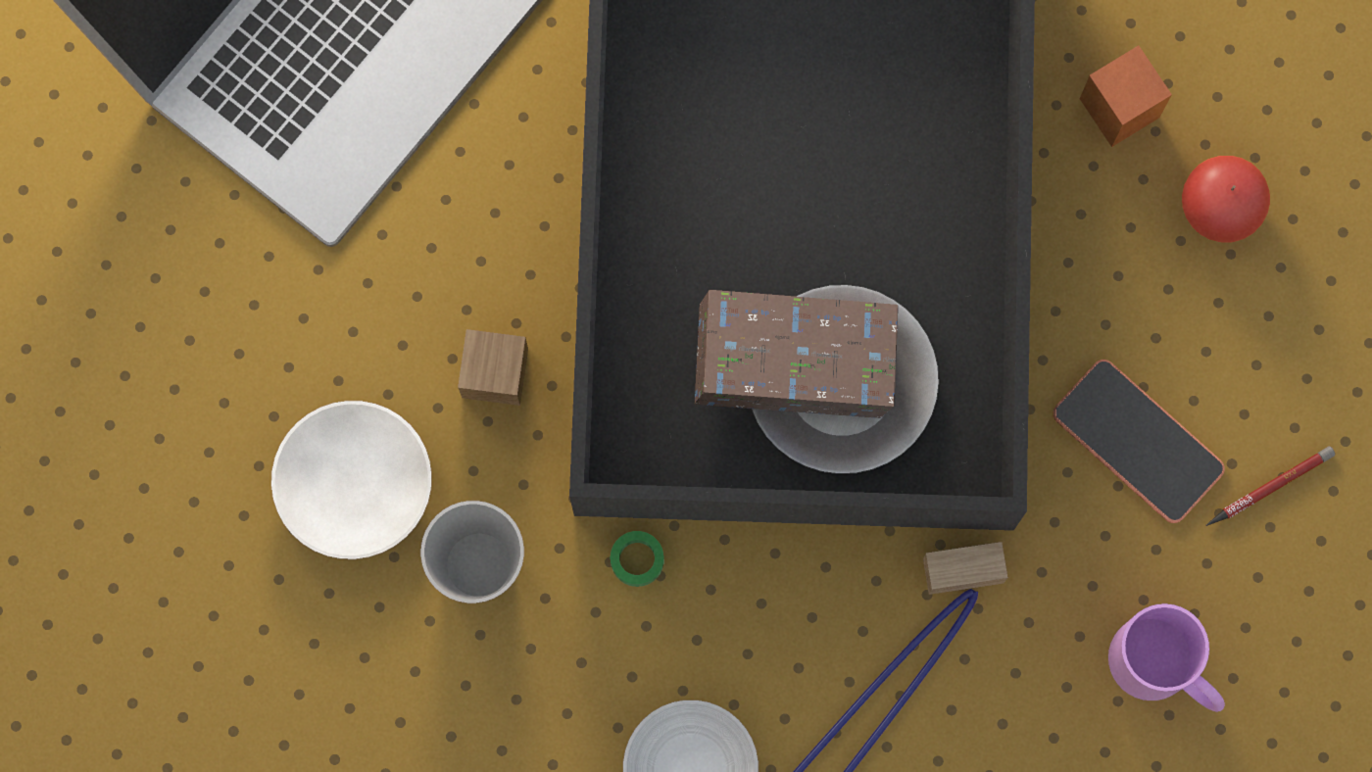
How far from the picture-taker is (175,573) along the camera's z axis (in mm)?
3021

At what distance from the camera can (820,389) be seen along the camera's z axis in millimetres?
2961

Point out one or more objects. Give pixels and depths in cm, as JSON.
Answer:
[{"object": "pen", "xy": [1274, 485], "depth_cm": 302.3}]

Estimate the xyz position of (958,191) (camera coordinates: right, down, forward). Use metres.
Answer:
(0.253, -0.180, 3.081)

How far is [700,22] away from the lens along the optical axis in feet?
10.206

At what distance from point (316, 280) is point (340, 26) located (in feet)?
0.788

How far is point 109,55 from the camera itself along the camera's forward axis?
3008mm

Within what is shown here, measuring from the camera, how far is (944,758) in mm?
2990

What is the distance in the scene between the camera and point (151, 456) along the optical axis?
3.041 metres

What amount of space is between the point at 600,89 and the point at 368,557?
18.64 inches

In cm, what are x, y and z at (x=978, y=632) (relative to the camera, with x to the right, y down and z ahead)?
(26.4, 22.3, 301.0)

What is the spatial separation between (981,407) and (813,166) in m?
0.273

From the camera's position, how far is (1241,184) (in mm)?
3010

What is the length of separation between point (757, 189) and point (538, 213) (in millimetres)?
203

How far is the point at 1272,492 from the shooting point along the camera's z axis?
302.6 cm
